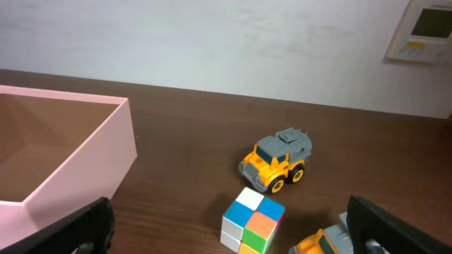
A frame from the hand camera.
Prompt: Left or right: where is the yellow toy truck at (272,166) relative to the jaws?
Response: Right

Prompt: In the direction the gripper is pointing, how far off is the yellow toy truck at (272,166)?
Response: 0.182m

